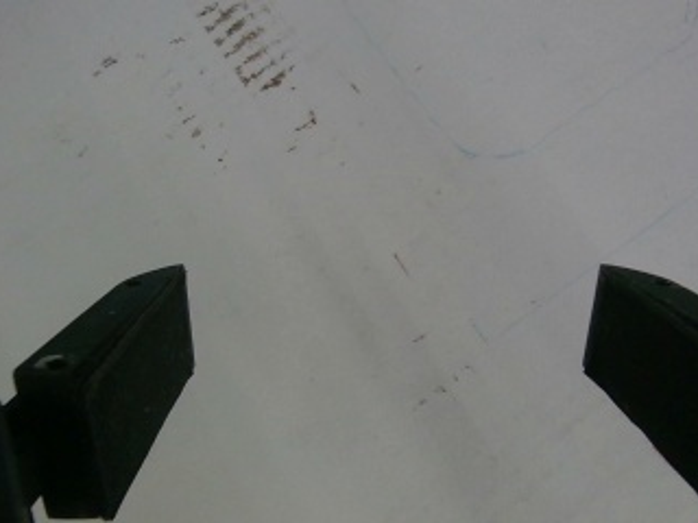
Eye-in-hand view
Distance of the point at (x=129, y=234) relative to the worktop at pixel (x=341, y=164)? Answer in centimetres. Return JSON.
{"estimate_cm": 12.4}
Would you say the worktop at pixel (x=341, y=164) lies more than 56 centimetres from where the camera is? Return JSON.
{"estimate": false}
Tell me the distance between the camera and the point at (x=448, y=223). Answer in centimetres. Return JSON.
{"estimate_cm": 25.6}
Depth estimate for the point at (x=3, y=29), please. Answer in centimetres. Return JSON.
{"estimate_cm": 29.2}
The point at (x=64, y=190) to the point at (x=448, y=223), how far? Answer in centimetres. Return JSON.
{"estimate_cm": 21.8}
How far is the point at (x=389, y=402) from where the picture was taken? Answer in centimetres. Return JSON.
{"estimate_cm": 23.9}
